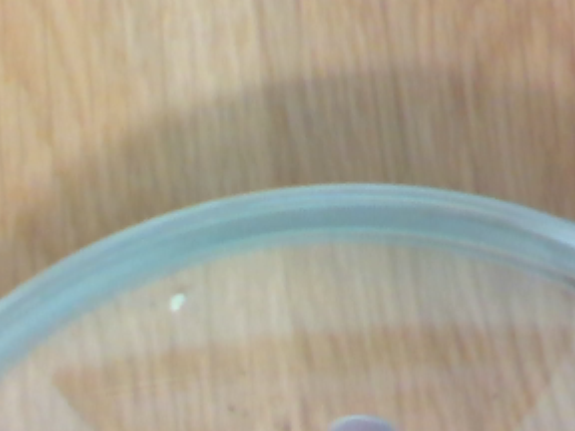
So is point (440, 394) further from the camera than 3 inches, would you say? Return a boolean.

true

distance from camera to point (174, 208)? [inches] A rough figure will do. Leave out the unit.

7

Report the depth value at point (74, 76). [inches] A rough figure will do. Leave out the unit.

7

Between point (72, 380) and point (380, 86), what's the distance? [inches] A rough figure will do. Leave out the unit.

2

Distance, point (174, 208) to point (74, 76)? [inches] A rough figure will do. Leave out the unit.

1

Could you estimate how far point (380, 86) is from the camera? [inches] A rough figure will do. Leave out the unit.

7

Where along the depth axis is point (476, 334), counting from the camera? [inches] A rough figure will do. Leave out the unit.

7

